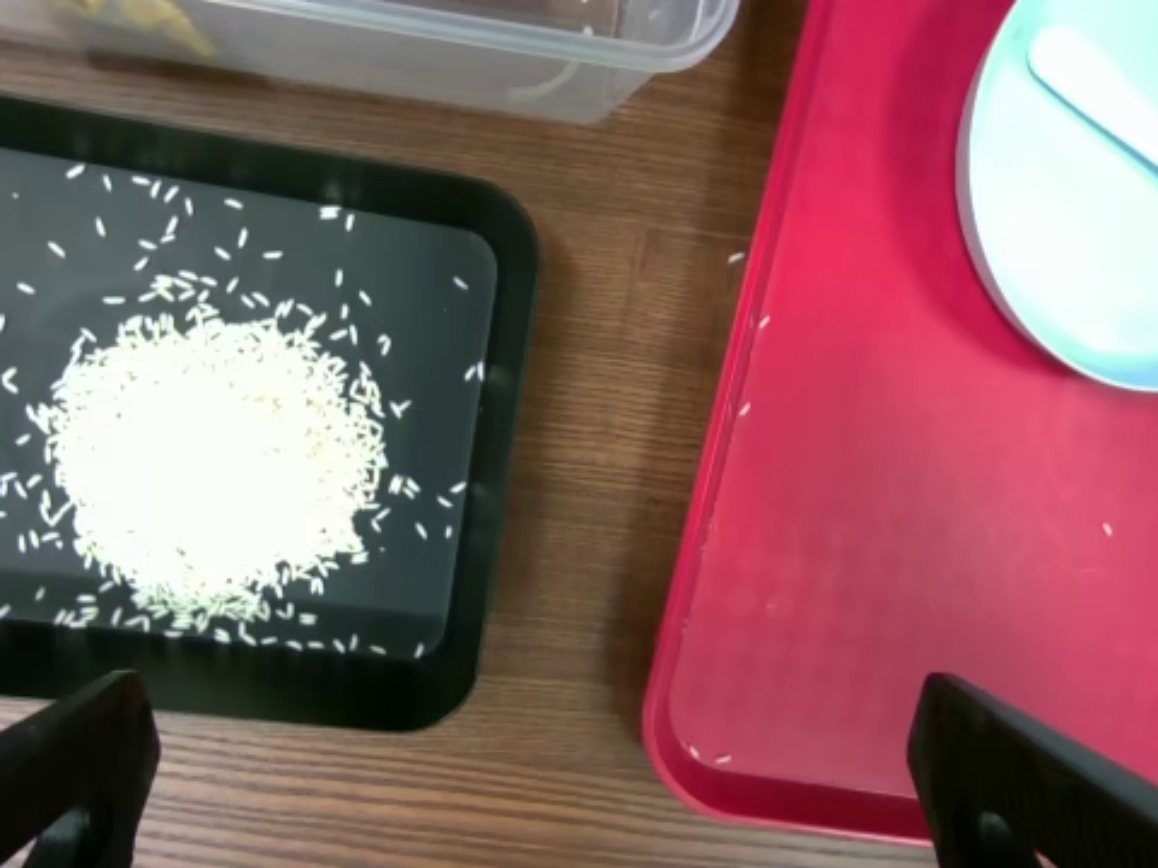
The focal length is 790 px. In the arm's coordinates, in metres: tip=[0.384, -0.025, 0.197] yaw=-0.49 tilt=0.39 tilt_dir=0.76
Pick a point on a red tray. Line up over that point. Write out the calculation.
Red tray: pixel (975, 517)
Going straight down, the gripper lands at: (465, 479)
Error right in the picture ≈ 0.215 m
Error up in the picture ≈ -0.018 m
Picture right, in the arm's axes = (cos(yaw), sin(yaw)) = (cos(-0.49), sin(-0.49)) = (0.882, -0.471)
Picture up, in the arm's axes = (-sin(yaw), cos(yaw)) = (0.471, 0.882)
Move = error right × picture right + error up × picture up = 0.215 × (0.882, -0.471) + (-0.018) × (0.471, 0.882) = (0.181, -0.117) m
Target = tip + move = (0.384, -0.025) + (0.181, -0.117) = (0.565, -0.142) m
Distance to move = √(0.181² + (-0.117)²) = 0.216 m
Lined up before moving (within 0.02 m)? 0.216 ≥ 0.02, so no
